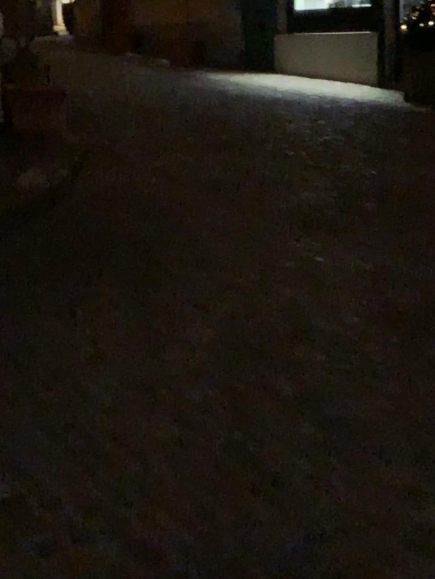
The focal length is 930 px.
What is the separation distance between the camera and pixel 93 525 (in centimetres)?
247

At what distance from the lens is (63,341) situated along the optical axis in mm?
3732

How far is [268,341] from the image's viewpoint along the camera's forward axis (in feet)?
12.1

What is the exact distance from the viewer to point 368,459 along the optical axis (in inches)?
109

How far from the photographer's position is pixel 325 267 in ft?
15.1

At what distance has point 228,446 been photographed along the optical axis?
2.86 meters

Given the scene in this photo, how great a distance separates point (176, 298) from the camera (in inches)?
166

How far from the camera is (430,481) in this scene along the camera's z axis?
263 cm

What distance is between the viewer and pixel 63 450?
2870mm
